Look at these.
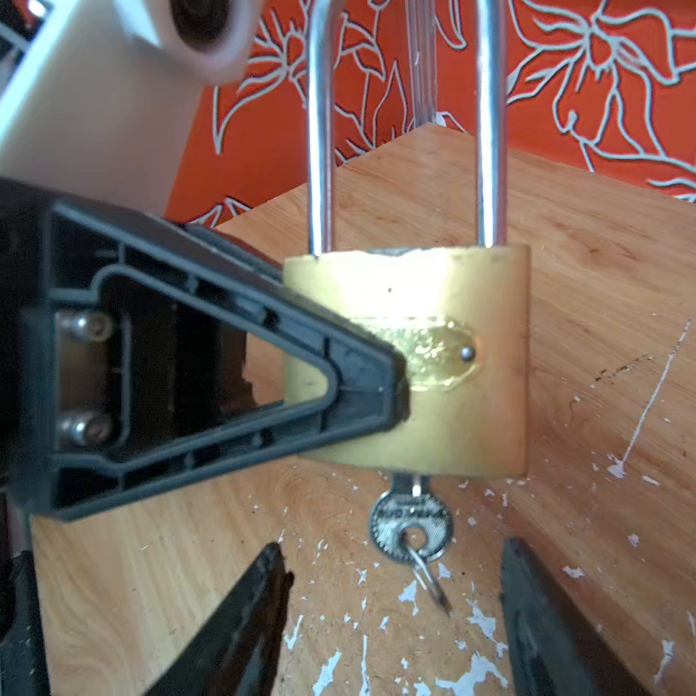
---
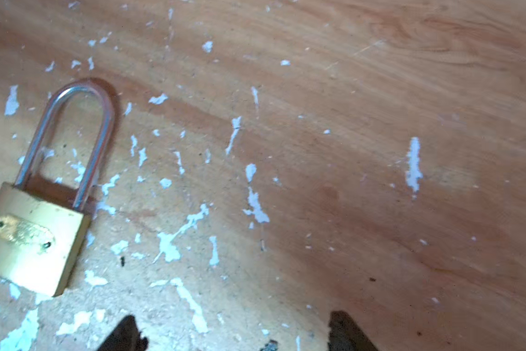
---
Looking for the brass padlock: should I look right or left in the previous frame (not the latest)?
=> right
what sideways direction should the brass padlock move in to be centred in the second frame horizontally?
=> right
